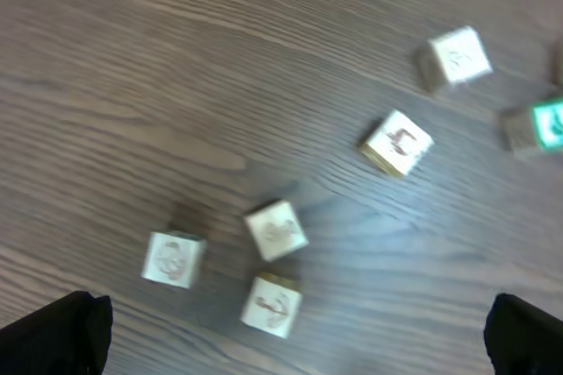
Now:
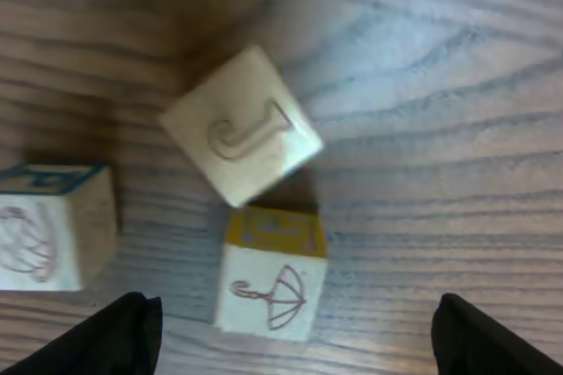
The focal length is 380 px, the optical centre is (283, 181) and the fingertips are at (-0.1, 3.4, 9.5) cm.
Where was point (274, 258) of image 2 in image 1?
[278, 288]
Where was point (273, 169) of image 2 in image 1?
[285, 247]
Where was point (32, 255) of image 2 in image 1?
[173, 265]
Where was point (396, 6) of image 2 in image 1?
[349, 196]
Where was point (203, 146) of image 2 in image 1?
[260, 232]
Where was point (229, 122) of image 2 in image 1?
[272, 225]
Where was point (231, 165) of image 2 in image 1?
[269, 242]
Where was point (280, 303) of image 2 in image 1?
[276, 312]
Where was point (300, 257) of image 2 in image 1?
[289, 290]
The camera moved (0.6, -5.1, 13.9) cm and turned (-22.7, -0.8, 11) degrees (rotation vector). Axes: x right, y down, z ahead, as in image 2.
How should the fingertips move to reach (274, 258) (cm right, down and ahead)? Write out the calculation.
Match in image 1: (278, 288)
Lens distortion: small
Without the rotation = (278, 288) rotated by (22.7, 0.8, -11) degrees = (289, 134)
Shift in y = 134 - 258 = -124 px
Pixels from centre = 134 - 181 = -47 px
Depth = (focal length × move down - pixels from centre × move ahead) / shift = (380 × (-5.1) - (-47) × 13.9) / (-124) = (-1938 - (-653.3)) / (-124) = -1284.7 / (-124) = 10.4 cm
Right of the camera = (x - centre x) × depth / focal length = (274 - 283) × 10.4 / 380 = -0.2 cm
Down from the camera = (y - centre y) × depth / focal length = (258 - 181) × 10.4 / 380 = 2.1 cm
From the fingertips = (right, down, depth) - fingertips = (-0.2, 2.1, 10.4) - (-0.1, 3.4, 9.5) = (-0.1, -1.3, 0.9) cm
Is that point where the fingertips would close? maybe
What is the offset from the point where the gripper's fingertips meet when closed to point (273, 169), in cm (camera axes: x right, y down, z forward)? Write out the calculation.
Match in image 1: (285, 247)
Lens distortion: small
Without the rotation = (285, 247) rotated by (22.7, 0.8, -11) degrees = (288, 93)
Shift in y = 93 - 169 = -76 px
Pixels from centre = 93 - 181 = -88 px
Depth = (focal length × move down - pixels from centre × move ahead) / shift = (380 × (-5.1) - (-88) × 13.9) / (-76) = (-1938 - (-1223.2)) / (-76) = -714.8 / (-76) = 9.4 cm
Right of the camera = (x - centre x) × depth / focal length = (273 - 283) × 9.4 / 380 = -0.2 cm
Down from the camera = (y - centre y) × depth / focal length = (169 - 181) × 9.4 / 380 = -0.3 cm
From the fingertips = (right, down, depth) - fingertips = (-0.2, -0.3, 9.4) - (-0.1, 3.4, 9.5) = (-0.1, -3.7, -0.1) cm
Is that point where the fingertips would close? no
